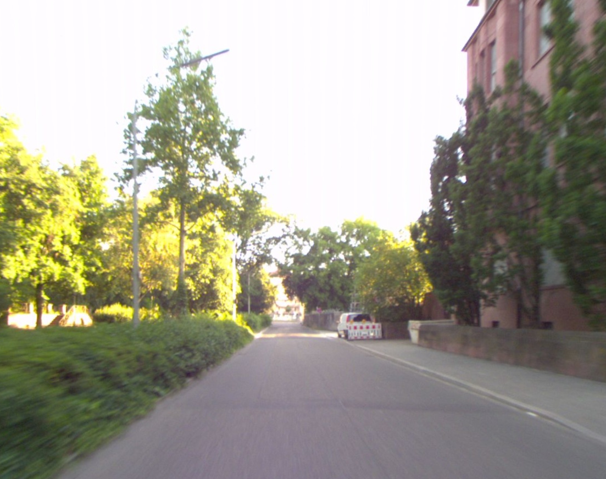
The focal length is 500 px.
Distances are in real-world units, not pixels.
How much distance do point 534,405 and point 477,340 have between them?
877 centimetres

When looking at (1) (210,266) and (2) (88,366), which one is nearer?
(2) (88,366)

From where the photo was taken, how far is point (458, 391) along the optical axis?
11489 millimetres

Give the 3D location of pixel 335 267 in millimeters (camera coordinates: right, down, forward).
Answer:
(4639, 4545, 75132)

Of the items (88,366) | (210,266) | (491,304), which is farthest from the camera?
(210,266)

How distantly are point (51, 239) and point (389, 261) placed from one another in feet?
75.5

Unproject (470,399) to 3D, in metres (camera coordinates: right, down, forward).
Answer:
(3.45, 3.36, 10.18)

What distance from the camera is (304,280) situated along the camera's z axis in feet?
259

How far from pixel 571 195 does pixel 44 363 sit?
11.0 m

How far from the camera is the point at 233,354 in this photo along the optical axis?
66.2 ft

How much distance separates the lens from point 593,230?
37.0 ft

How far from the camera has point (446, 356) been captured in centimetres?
1902

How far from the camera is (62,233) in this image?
1219 inches

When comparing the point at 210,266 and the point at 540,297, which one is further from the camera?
the point at 210,266

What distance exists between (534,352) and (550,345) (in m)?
0.81

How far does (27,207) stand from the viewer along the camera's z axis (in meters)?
29.0

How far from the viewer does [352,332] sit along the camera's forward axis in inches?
1300

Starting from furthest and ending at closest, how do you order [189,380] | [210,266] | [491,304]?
[210,266] > [491,304] > [189,380]

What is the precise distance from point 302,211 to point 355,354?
48967 millimetres

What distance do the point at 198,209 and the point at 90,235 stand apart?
16923 mm

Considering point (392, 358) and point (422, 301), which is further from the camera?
point (422, 301)

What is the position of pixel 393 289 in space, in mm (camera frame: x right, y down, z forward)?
(5573, 3339, 31848)

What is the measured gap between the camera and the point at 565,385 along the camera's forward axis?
36.5 ft
